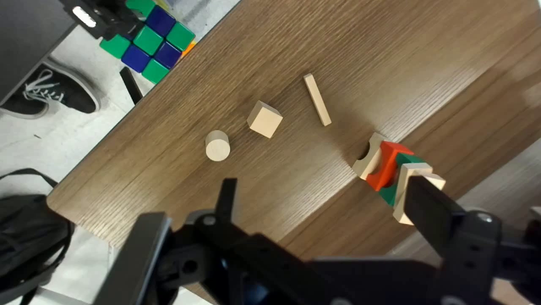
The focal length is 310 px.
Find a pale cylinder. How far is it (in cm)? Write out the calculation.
Location: (218, 145)
Opposite edges: (217, 130), (217, 161)
Apparent size = 161 - 130 = 31 px
True size ≈ 3.9 cm
Depth = focal length * true size / apparent size = 310 * 3.9 / 31 = 39.0 cm
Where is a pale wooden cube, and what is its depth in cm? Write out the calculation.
Location: (265, 120)
Opposite edges: (250, 111), (277, 127)
Apparent size = sqrt((277 - 250)^2 + (127 - 111)^2) = 31 px
True size ≈ 3.7 cm
Depth = focal length * true size / apparent size = 310 * 3.7 / 31 = 37.0 cm
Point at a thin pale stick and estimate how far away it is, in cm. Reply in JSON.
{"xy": [318, 100], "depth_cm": 38.8}
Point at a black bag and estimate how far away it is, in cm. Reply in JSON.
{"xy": [25, 233], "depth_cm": 96.4}
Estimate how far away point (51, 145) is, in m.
1.067
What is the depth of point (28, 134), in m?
1.037
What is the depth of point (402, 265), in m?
0.090
